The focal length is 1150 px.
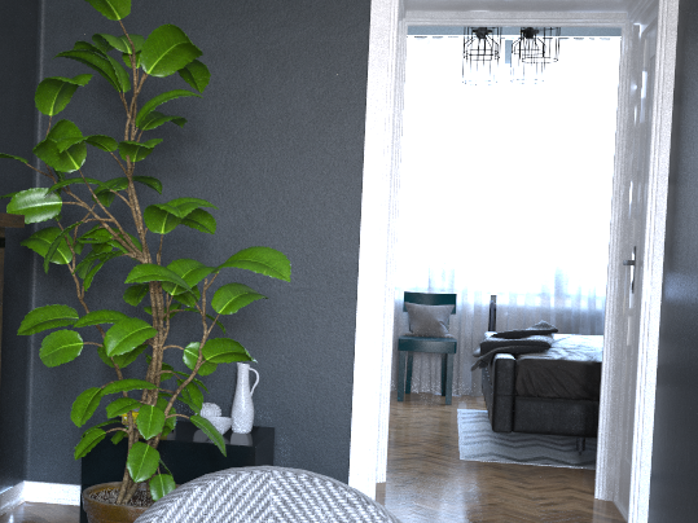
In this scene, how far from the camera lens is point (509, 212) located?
9034 mm

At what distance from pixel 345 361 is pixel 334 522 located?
3.10 meters

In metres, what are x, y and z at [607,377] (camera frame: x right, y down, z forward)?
(1.19, 0.54, 5.41)

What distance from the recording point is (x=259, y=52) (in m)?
4.61

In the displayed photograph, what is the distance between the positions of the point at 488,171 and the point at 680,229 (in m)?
4.91

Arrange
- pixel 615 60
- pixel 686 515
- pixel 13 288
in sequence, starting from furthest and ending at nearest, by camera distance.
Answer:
pixel 615 60, pixel 13 288, pixel 686 515

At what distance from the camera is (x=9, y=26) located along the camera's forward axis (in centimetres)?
436

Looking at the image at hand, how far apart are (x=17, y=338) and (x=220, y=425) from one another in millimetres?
976

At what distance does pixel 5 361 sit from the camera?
4.44 metres

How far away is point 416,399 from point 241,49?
15.1ft

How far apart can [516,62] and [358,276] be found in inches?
192

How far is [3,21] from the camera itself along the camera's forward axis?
4.29m

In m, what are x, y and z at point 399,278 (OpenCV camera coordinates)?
(0.39, 0.14, 9.09)

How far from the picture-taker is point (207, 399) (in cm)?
463

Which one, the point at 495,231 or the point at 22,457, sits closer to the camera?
the point at 22,457

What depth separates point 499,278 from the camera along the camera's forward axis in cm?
906

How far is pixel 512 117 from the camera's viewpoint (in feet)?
29.6

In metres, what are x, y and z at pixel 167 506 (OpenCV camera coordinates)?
(-0.23, 0.31, 1.43)

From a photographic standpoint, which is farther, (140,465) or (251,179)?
(251,179)

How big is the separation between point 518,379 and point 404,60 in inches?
76.1

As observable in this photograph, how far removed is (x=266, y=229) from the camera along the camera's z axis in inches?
181

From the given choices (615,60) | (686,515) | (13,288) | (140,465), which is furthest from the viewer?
(615,60)

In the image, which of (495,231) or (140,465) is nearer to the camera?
(140,465)
